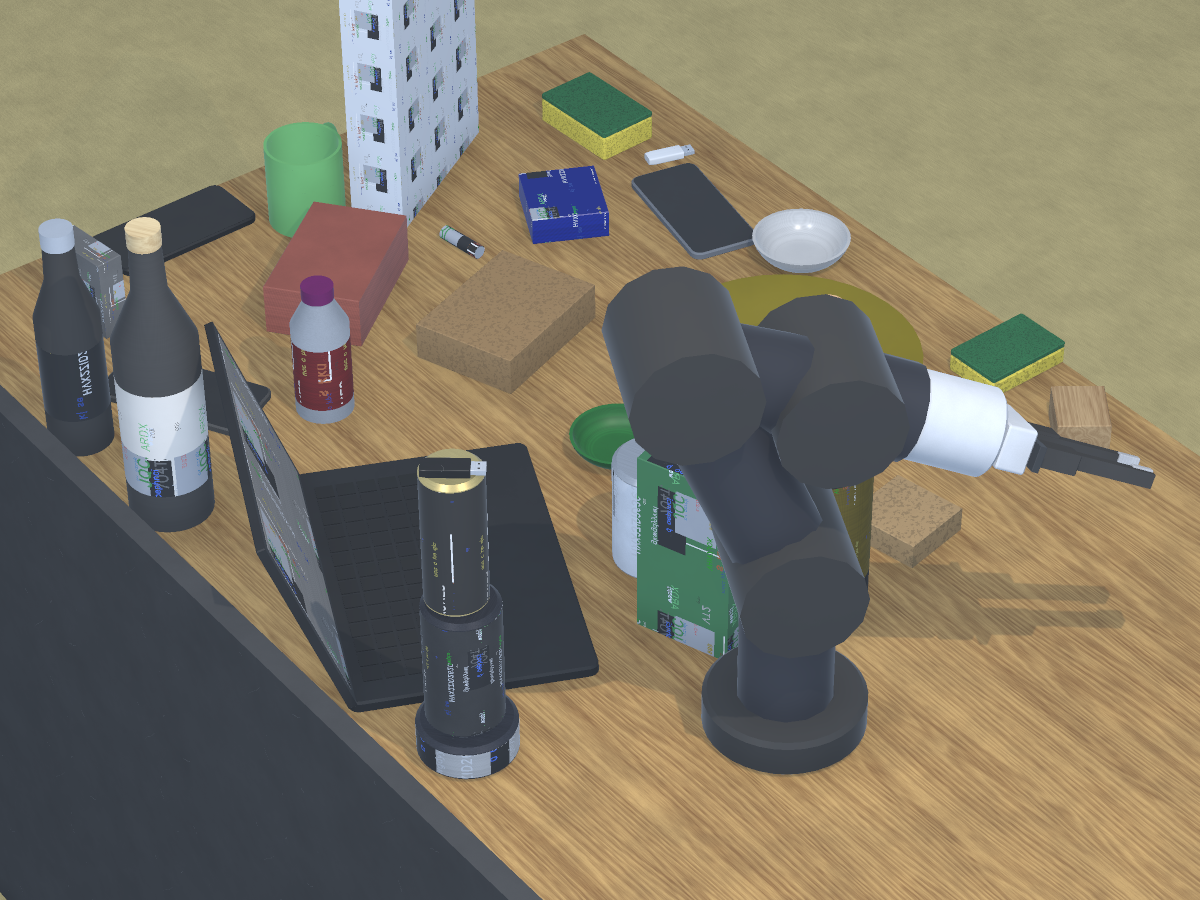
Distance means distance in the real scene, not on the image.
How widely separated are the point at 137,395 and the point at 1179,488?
927mm

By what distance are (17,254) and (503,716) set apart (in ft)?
6.00

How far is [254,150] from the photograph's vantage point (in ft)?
15.41

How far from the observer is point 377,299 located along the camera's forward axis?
336.1 centimetres

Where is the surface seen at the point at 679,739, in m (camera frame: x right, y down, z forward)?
(0.065, 0.238, 2.910)

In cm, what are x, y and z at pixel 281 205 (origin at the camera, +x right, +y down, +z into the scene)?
(-31.1, -23.9, 345.8)

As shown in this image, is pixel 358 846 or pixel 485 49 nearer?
pixel 358 846

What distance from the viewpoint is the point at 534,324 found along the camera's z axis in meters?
3.29

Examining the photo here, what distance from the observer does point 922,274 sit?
3.42 meters

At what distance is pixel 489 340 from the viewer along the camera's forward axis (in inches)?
128.96

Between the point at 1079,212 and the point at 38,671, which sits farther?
the point at 1079,212

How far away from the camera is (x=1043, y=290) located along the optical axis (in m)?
4.43

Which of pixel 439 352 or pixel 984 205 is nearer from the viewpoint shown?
pixel 439 352

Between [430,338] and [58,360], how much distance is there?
1.178ft

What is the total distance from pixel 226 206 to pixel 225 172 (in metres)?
1.16

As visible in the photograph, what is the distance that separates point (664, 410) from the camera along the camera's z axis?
2.63 metres

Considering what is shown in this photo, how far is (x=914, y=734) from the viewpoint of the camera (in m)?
2.91
